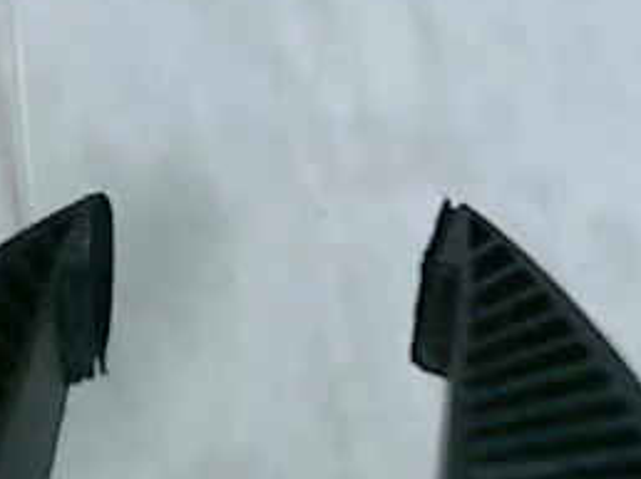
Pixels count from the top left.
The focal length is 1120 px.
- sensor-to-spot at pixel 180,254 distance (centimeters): 17.7
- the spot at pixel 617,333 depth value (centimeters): 18.4
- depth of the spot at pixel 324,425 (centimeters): 17.6
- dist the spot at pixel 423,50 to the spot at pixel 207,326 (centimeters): 5.7
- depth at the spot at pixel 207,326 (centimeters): 17.6
